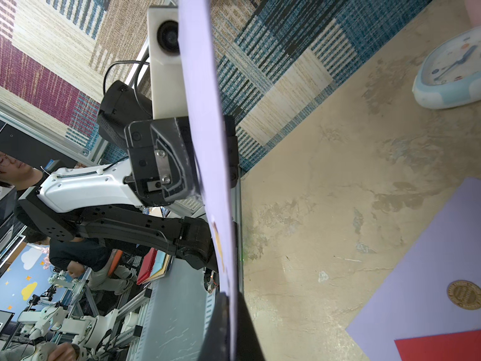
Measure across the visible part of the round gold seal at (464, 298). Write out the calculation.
Real size ~ 2.5 cm
Edge pixels: (461, 307), (470, 282)
Size in the image = sqrt((470 - 461)**2 + (307 - 282)**2) = 27 px
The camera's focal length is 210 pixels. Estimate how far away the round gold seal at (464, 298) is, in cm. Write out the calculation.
Depth = focal length * real size / size in the image = 210 * 2.5 / 27 = 19.4 cm
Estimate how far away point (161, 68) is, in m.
0.17
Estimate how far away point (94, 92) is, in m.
0.59
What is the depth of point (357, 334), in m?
0.26
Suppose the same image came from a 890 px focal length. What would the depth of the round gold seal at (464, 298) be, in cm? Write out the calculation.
Depth = focal length * real size / size in the image = 890 * 2.5 / 27 = 82.4 cm
